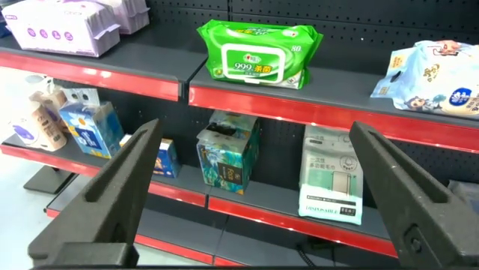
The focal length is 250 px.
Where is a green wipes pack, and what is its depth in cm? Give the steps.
Pixel: (262, 53)
Opposite edges: (208, 52), (311, 57)
Span in pixels = √((311 − 208)² + (57 − 52)²) = 103 px
True span ≈ 18.5 cm
Depth = focal length × true span / span in pixels = 250 × 18.5 / 103 = 44.9 cm
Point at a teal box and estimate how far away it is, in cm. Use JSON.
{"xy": [92, 121], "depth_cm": 71.8}
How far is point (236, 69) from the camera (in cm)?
46.0
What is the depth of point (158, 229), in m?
0.985
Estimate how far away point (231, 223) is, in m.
1.035
